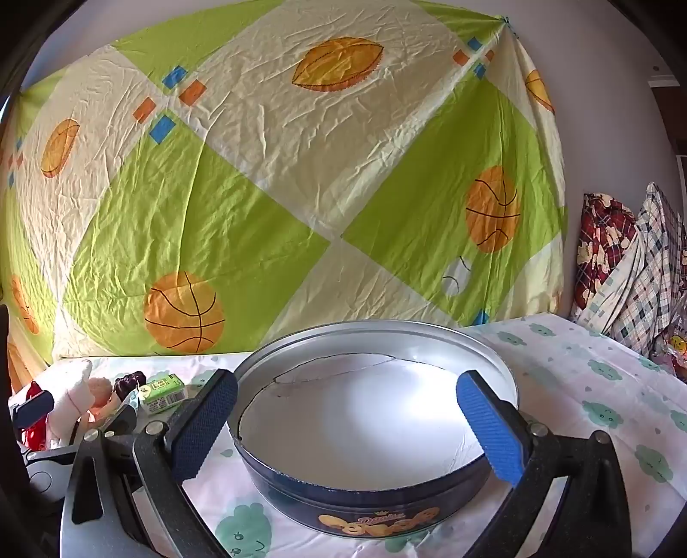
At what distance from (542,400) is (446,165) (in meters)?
0.38

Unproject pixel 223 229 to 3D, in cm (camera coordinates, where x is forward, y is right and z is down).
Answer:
(32.7, -16.9, -9.1)

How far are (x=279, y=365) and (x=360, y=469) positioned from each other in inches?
6.75

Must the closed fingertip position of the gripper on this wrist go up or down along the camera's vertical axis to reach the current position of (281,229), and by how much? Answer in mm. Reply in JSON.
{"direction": "up", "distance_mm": 128}

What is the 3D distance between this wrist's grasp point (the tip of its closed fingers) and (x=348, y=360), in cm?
23.6

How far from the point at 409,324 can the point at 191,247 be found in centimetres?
32.2

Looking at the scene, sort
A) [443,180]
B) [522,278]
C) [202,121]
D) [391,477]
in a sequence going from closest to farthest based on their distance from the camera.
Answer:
[391,477] → [202,121] → [443,180] → [522,278]

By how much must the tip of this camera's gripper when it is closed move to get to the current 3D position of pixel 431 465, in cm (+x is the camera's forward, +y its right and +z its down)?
(5.2, 7.0, 10.7)

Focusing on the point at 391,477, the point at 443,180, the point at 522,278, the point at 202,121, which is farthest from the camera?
the point at 522,278

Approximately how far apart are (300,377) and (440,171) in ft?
1.26

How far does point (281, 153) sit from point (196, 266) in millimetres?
199

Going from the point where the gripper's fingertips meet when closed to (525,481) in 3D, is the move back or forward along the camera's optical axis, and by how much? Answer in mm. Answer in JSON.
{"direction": "back", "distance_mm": 86}

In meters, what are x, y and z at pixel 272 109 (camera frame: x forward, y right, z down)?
(0.295, -0.105, -0.264)

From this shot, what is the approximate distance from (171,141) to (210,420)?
39.3 cm

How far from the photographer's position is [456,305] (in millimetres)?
451

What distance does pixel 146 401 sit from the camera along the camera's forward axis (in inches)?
9.27

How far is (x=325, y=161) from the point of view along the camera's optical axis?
0.33m

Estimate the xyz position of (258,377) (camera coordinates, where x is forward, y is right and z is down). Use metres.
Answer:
(0.284, -0.102, 0.094)

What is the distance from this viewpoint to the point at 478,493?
14.5 centimetres

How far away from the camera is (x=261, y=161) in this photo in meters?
0.31

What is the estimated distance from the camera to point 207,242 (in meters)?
0.33

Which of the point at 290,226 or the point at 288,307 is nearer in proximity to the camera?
the point at 290,226

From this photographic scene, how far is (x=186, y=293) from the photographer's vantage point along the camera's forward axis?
13.48 inches

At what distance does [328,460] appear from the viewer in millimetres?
200

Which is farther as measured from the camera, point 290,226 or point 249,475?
point 290,226

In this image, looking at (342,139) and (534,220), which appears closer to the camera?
(342,139)

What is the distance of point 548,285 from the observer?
0.44 meters
